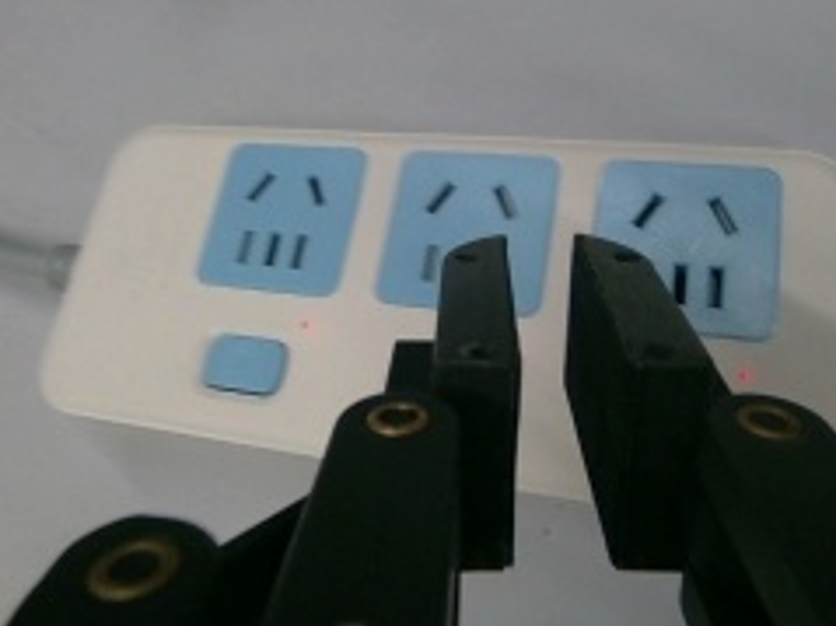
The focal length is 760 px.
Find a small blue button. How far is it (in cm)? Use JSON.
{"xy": [246, 361], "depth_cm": 15.4}
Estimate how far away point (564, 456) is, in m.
0.123
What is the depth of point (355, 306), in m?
0.153
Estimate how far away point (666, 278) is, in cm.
14.0
